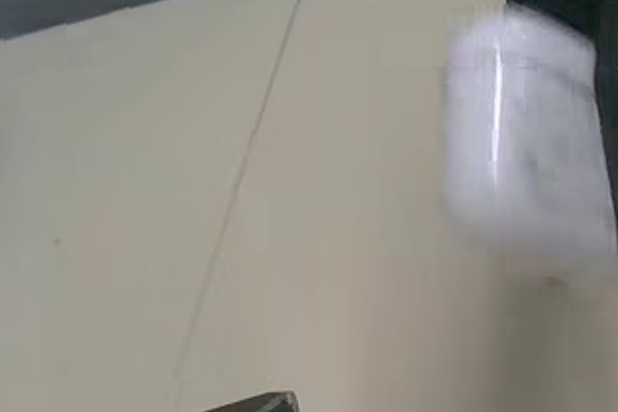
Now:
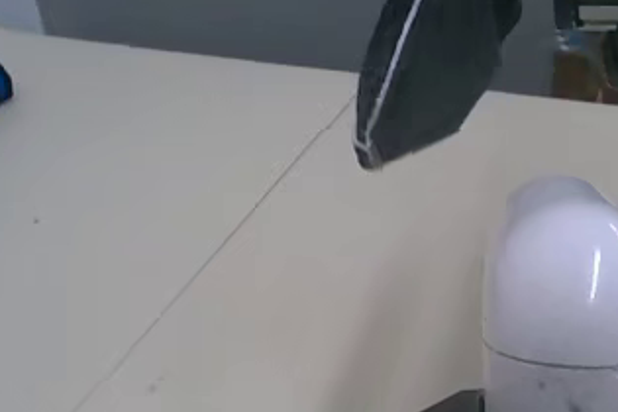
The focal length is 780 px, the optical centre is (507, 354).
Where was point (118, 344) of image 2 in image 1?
[172, 338]
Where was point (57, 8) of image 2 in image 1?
out of view
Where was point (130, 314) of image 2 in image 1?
[172, 306]
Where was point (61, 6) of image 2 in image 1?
out of view
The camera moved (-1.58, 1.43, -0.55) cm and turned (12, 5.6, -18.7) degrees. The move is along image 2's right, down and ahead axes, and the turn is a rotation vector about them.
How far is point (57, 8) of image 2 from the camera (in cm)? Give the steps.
Match in image 1: out of view, so can't triangulate
Estimated depth ≈ 83.7 cm
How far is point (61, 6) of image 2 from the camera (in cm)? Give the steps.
Match in image 1: out of view, so can't triangulate
Estimated depth ≈ 83.5 cm
